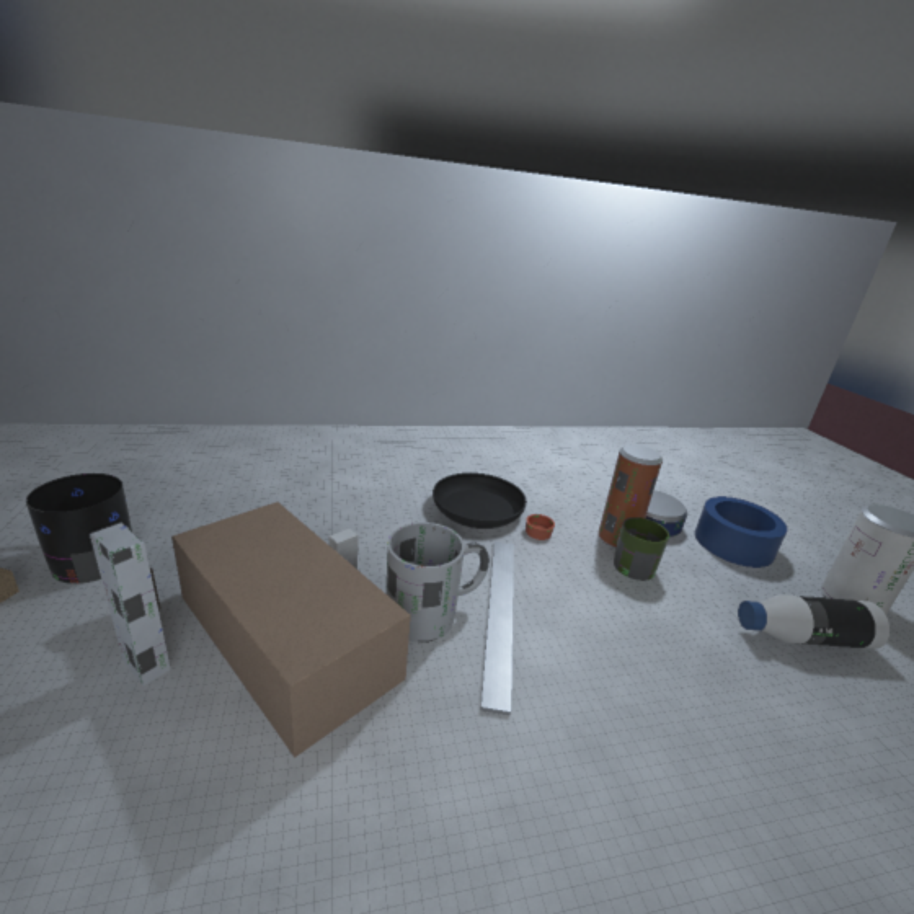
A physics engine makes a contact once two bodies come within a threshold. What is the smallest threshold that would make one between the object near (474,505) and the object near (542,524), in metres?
0.008 metres.

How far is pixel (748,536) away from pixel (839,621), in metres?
0.146 metres.

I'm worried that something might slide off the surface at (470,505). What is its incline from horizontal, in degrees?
0°.

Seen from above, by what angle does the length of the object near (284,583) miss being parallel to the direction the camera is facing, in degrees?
48°.

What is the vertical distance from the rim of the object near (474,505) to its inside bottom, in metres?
0.022 metres.

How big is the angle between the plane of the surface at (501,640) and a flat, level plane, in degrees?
0°.

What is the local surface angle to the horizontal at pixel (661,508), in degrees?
1°.

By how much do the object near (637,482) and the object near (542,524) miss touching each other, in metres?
0.062 metres.

